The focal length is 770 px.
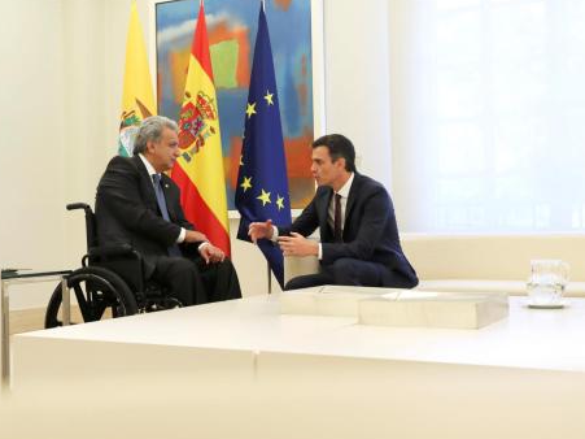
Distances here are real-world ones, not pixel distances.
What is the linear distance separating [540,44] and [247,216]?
215 centimetres

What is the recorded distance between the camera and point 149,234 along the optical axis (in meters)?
3.43

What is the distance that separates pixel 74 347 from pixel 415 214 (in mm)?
3842

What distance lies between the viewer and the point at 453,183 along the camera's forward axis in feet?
16.8

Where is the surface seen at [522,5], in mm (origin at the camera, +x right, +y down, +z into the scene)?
(1451, -1348, 4893)

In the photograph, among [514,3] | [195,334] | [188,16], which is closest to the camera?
[195,334]

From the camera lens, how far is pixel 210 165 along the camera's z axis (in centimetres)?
461

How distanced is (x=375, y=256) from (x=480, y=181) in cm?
173

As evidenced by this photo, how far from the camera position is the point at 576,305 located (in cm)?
234

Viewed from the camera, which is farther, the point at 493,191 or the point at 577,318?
the point at 493,191

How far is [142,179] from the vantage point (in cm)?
351

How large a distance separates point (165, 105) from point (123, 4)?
0.95 m

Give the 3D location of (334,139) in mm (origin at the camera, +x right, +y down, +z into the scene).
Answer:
(200, -383, 3718)

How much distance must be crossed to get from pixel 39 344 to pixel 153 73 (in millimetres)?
4562

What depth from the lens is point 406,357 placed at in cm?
130

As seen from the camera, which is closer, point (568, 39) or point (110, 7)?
point (568, 39)

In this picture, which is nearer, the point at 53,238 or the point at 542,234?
the point at 542,234

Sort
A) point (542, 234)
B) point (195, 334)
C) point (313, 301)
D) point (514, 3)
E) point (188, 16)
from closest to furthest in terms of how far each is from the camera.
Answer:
point (195, 334) → point (313, 301) → point (542, 234) → point (514, 3) → point (188, 16)

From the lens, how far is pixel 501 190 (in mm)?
4975

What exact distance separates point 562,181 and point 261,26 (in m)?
2.09

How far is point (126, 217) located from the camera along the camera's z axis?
338 cm

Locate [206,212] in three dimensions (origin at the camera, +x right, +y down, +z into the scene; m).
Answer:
(-0.50, -0.04, 4.48)

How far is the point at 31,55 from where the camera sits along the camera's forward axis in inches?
229
